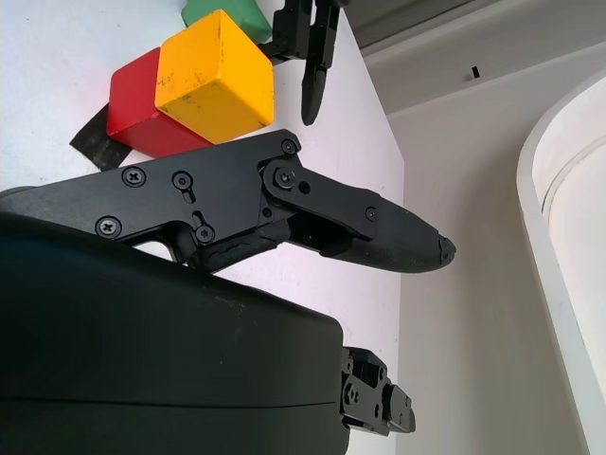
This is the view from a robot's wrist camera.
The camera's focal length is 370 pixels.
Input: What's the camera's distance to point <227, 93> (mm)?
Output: 197 mm
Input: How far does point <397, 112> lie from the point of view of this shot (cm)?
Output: 139.9 cm
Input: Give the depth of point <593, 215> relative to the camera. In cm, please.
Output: 85.3 cm
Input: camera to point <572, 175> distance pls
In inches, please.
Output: 37.0 in
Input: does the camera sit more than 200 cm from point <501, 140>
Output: No
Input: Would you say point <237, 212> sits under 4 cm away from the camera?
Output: No
